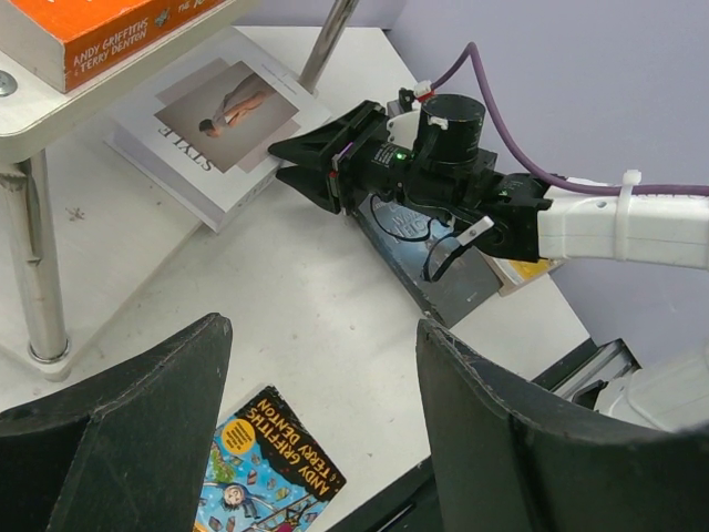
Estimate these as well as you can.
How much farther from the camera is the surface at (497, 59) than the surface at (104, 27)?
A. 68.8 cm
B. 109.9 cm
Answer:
A.
